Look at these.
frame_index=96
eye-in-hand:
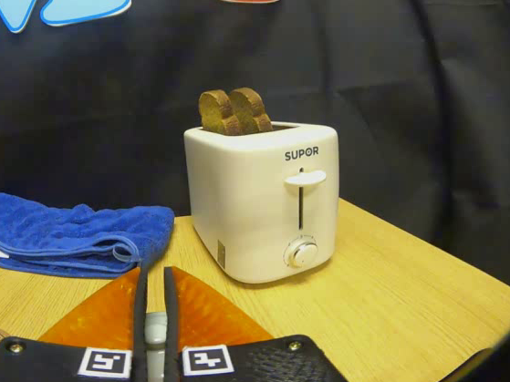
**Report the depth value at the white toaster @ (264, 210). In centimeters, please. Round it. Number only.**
25

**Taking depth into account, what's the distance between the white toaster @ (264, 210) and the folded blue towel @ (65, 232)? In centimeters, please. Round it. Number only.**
26

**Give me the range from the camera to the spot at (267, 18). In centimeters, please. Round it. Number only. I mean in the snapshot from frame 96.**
43

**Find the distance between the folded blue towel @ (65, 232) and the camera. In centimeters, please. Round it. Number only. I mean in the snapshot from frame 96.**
32

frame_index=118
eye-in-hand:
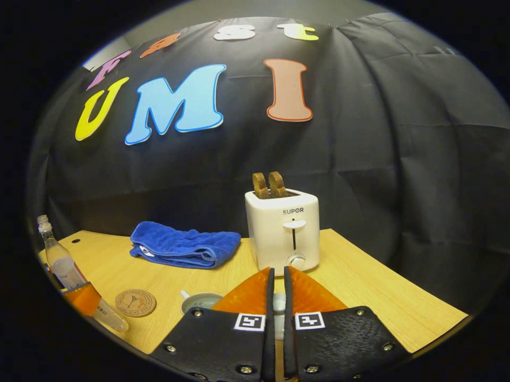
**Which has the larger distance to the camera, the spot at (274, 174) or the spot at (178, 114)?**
spot at (178, 114)

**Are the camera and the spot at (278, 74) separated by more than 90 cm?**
No.

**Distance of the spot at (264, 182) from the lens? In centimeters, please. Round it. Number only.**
35

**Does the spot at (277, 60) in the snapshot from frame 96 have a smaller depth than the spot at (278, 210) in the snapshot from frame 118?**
No.

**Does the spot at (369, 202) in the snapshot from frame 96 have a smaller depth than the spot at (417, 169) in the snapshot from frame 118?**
No.

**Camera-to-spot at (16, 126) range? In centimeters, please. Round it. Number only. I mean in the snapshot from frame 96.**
31

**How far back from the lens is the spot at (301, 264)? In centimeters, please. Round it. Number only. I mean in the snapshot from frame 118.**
26

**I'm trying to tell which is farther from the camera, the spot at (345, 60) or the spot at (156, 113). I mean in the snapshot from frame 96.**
spot at (345, 60)

